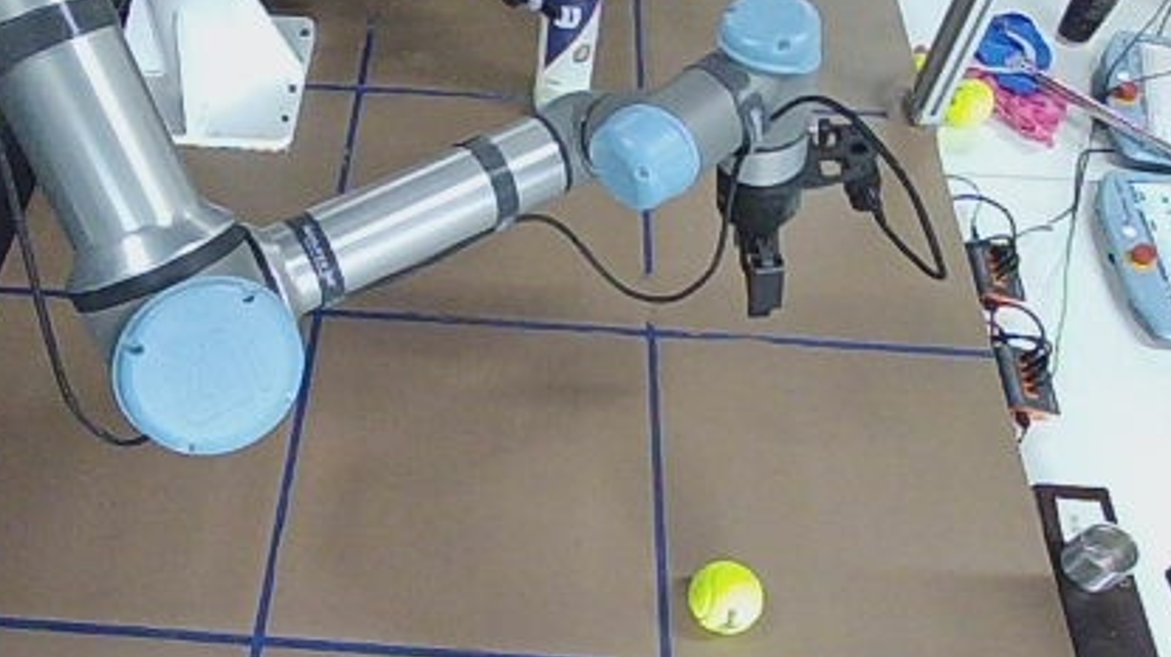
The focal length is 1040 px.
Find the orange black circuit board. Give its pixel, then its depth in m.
(994, 260), 1.386 m
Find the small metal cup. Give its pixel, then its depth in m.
(1101, 556), 1.082 m
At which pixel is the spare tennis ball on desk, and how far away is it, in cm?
(969, 102), 154.9 cm
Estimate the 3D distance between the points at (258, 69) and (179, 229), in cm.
86.5
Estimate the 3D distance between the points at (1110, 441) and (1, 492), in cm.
129.1
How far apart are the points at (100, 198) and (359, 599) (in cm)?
55.7
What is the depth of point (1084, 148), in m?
1.555
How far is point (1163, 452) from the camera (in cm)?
126.2
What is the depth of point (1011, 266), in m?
1.371
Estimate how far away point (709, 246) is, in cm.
131.4
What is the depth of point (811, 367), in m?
1.210
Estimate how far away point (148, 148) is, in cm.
62.6
